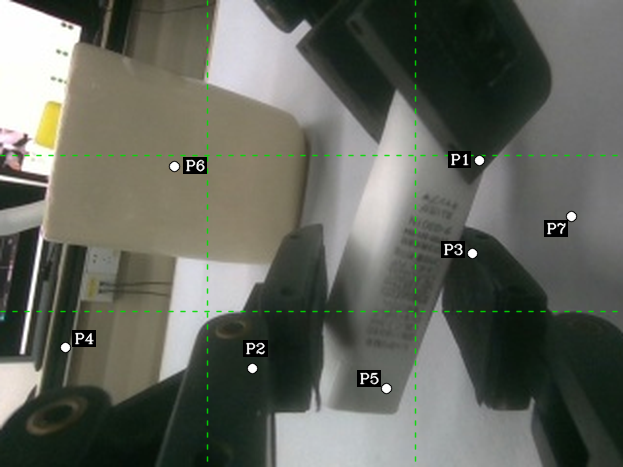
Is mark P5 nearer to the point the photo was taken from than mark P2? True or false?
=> false
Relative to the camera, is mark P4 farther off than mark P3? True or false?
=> true
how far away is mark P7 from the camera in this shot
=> about 10.3 centimeters
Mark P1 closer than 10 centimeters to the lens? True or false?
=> true
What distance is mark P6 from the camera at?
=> about 18.3 centimeters
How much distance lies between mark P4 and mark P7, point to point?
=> about 153.9 centimeters
